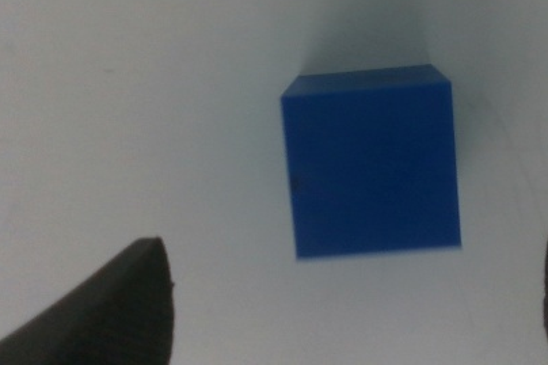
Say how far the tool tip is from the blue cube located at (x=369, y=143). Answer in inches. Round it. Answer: 2 inches
